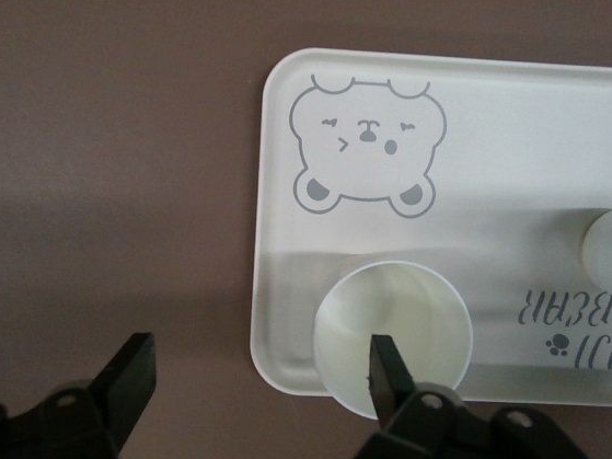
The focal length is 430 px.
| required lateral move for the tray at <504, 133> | right |
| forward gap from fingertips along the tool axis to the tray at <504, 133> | 5 inches |
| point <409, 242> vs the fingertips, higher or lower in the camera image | higher |
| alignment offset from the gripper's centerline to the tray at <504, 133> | right 6 inches, up 4 inches |
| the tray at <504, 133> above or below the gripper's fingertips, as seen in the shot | above |
